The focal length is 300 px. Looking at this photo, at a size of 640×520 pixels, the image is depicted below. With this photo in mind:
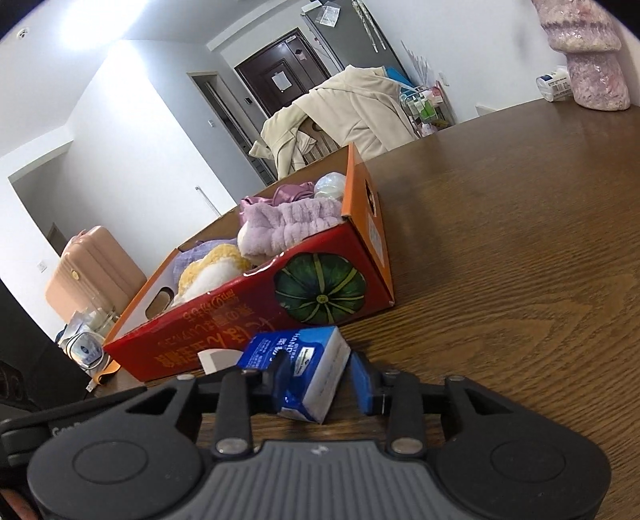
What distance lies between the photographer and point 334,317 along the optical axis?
0.649 ft

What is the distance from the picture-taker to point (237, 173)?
2.89m

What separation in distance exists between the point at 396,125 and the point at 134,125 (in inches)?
106.92

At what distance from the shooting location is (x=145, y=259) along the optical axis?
3215 mm

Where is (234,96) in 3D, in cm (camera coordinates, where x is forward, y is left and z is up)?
(334.3, 119.9, 265.0)

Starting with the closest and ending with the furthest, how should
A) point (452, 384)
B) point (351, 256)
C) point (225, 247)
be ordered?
point (452, 384)
point (351, 256)
point (225, 247)

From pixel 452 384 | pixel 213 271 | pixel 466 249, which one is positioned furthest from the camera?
pixel 213 271

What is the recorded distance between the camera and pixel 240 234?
32.0 centimetres

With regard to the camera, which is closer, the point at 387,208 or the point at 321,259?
the point at 321,259

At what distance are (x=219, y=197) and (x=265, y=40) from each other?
2791mm

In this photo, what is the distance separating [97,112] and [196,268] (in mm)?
3364

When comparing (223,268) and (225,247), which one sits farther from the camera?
(225,247)

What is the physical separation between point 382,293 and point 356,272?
0.95 inches

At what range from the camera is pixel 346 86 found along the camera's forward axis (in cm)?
80.0

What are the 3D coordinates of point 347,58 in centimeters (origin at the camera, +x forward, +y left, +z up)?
(210.7, -23.4, 210.4)

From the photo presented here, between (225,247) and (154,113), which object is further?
(154,113)

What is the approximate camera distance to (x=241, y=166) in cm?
303.3

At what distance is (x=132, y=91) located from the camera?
76.41 inches

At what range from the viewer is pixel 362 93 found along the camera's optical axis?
2.588 feet

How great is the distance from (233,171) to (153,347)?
2970mm

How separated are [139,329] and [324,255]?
0.631 feet

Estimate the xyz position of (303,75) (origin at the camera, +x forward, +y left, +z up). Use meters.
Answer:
(3.525, 0.263, 3.124)

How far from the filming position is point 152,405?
0.241 feet
